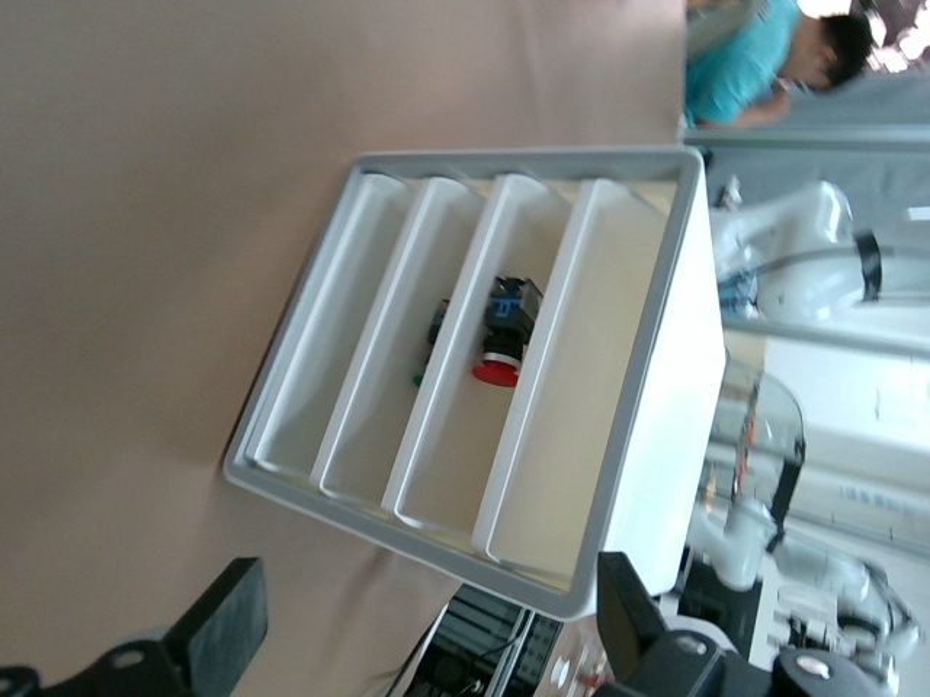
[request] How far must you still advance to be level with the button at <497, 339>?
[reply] 0.26 metres
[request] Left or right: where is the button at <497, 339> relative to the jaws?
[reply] right
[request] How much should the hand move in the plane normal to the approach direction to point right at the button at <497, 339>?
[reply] right 0.03 metres / up 0.05 metres
